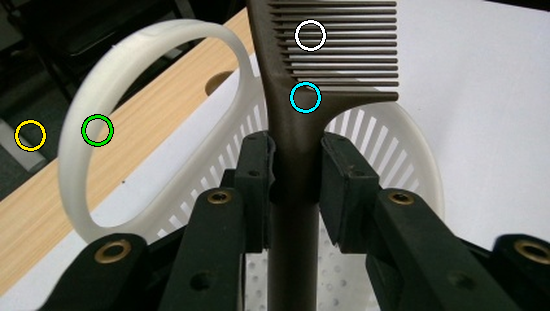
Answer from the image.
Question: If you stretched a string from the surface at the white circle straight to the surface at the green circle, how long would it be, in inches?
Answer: 3

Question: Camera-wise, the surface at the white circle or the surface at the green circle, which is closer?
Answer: surface at the green circle

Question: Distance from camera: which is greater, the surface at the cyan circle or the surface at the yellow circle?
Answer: surface at the yellow circle

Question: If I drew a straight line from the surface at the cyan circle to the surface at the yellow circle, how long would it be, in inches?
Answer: 59

